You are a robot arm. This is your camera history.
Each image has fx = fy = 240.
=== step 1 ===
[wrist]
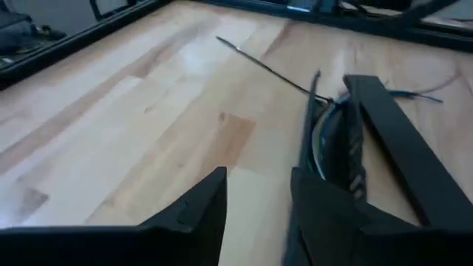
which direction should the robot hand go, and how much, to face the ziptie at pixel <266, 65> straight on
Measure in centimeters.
right by 3.4; up by 2.9
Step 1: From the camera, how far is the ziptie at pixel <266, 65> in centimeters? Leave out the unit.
39.3
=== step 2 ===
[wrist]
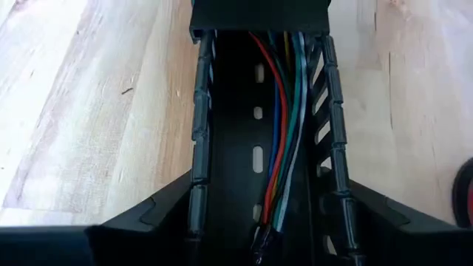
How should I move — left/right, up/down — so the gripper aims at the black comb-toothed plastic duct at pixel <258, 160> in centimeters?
left by 0.1; up by 0.7
